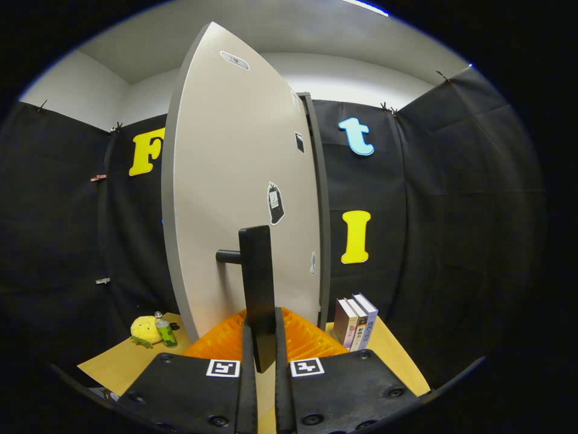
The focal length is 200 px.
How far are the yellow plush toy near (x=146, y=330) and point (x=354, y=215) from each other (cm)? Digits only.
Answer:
111.1
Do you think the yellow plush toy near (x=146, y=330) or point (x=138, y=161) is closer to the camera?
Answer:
yellow plush toy near (x=146, y=330)
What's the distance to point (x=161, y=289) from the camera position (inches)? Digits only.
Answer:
30.1
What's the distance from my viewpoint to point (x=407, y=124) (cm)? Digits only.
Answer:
86.8
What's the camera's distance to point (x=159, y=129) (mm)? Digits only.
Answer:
792
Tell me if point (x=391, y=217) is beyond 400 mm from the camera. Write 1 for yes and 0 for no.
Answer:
1
